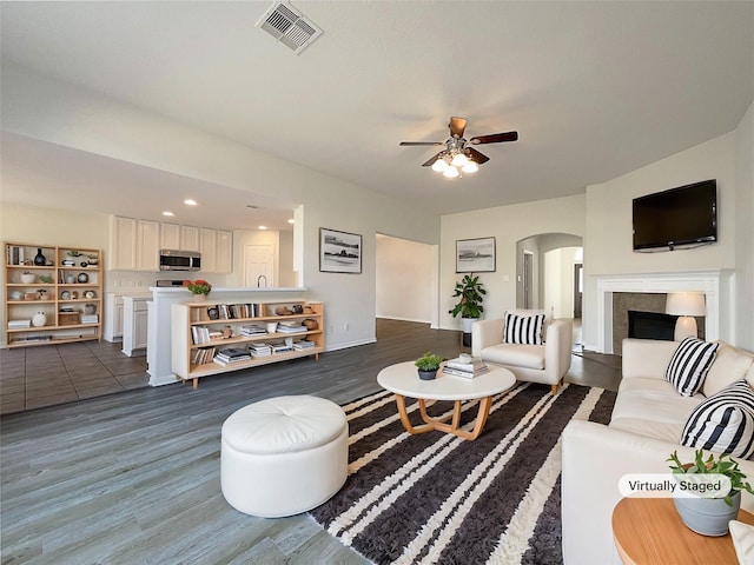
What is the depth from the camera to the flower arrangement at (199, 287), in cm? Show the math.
Opposite edges: (183, 285), (211, 288)
Physical size across the line of sight ~ 33.1 cm
Apparent size = sqrt((211 - 183)**2 + (288 - 285)**2) = 28 px
Focal length ~ 330 px
Depth = focal length * physical size / apparent size = 330 * 33.1 / 28 = 390.1 cm
